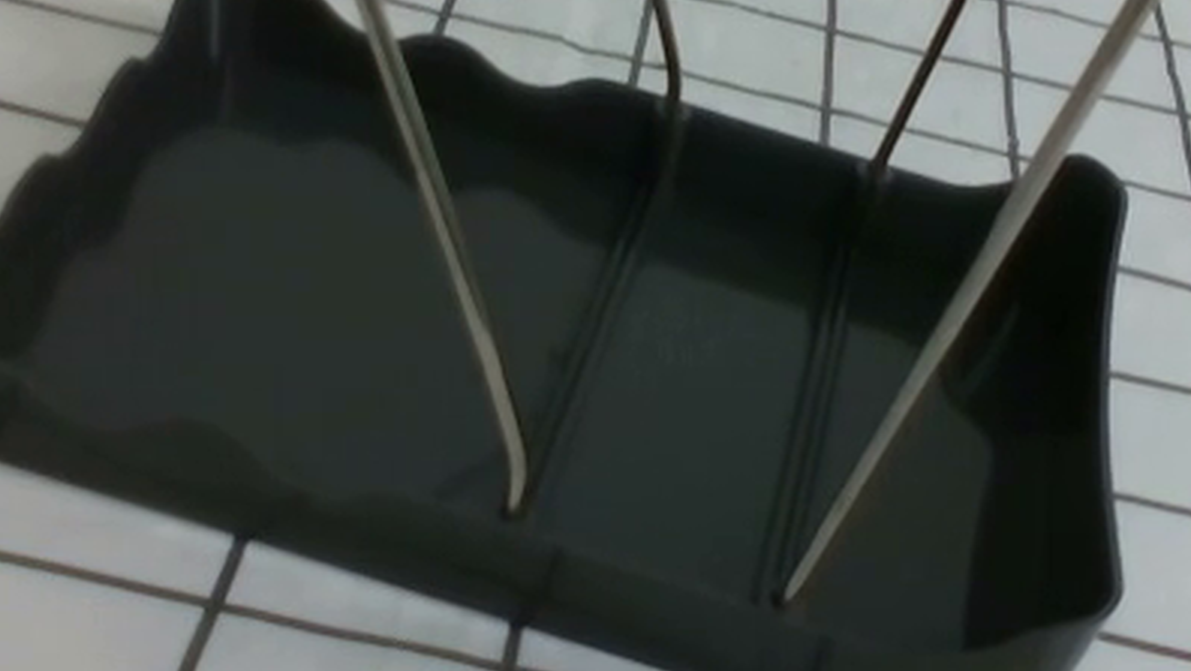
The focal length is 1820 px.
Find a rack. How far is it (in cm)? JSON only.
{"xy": [296, 317], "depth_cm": 35.6}
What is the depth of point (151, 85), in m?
0.39
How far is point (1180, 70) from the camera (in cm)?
51.1
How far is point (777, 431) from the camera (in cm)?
36.4
